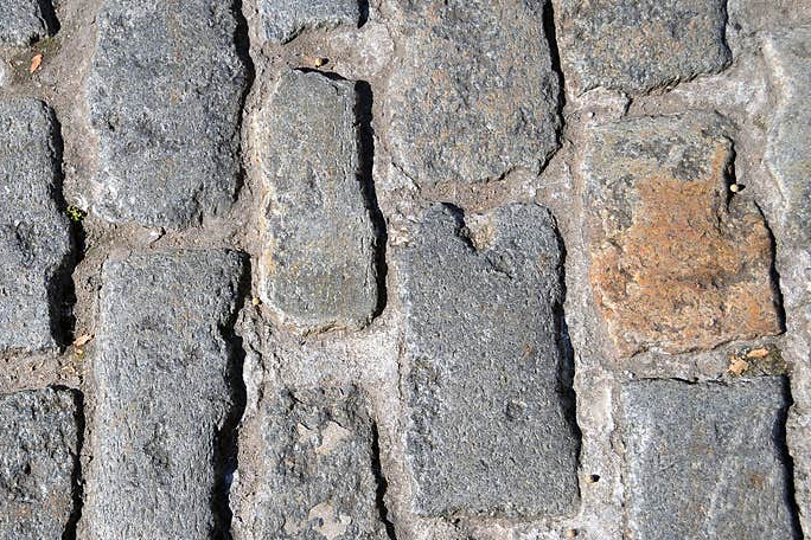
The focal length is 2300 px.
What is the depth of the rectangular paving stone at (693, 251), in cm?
167.6
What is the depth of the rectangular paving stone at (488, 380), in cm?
165.9
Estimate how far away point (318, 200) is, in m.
1.676
